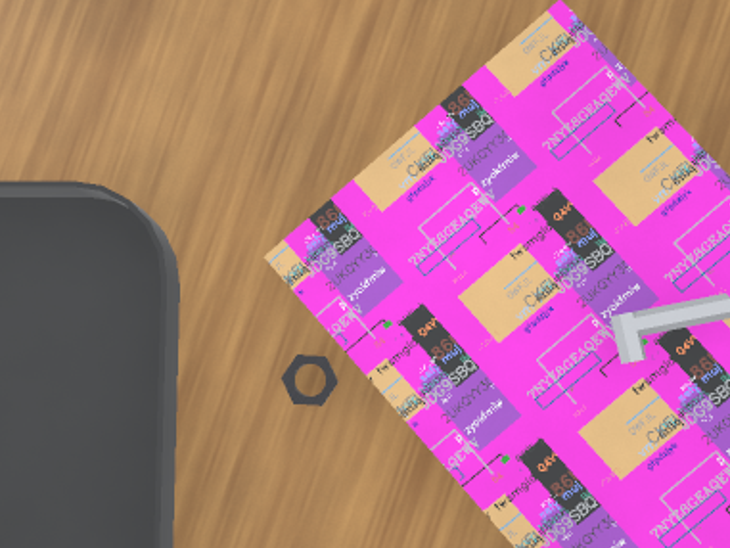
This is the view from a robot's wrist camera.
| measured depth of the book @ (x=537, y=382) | 336 millimeters |
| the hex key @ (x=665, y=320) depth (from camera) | 331 millimeters |
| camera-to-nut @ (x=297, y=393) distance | 342 millimeters |
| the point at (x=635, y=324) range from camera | 331 millimeters |
